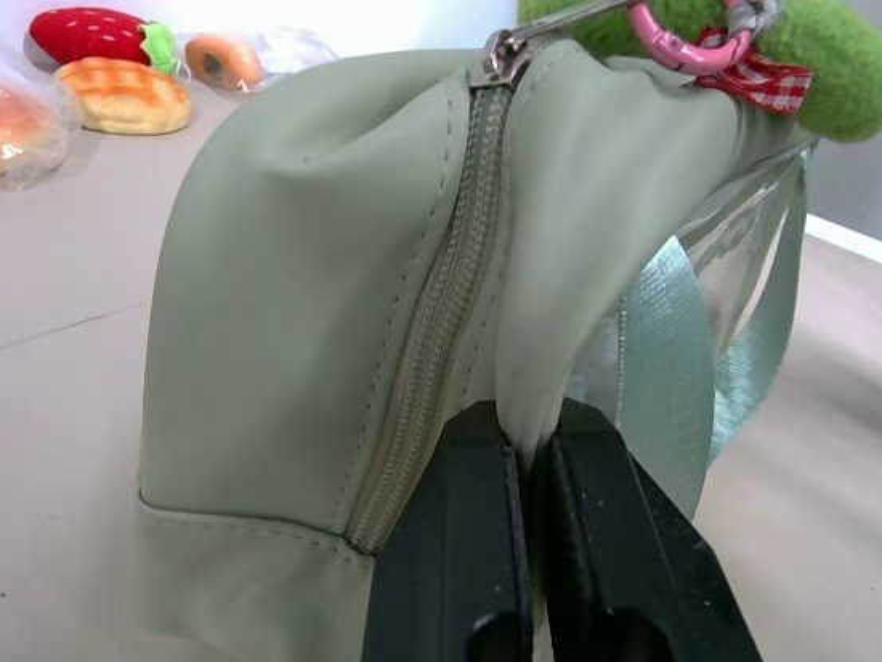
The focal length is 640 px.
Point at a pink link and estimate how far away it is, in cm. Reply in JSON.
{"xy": [682, 56], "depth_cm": 10.4}
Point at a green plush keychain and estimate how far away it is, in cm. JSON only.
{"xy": [865, 80], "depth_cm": 11.2}
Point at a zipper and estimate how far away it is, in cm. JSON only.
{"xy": [454, 281], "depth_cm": 10.0}
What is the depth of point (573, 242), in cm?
8.8
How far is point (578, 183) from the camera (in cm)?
9.1
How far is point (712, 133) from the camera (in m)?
0.104
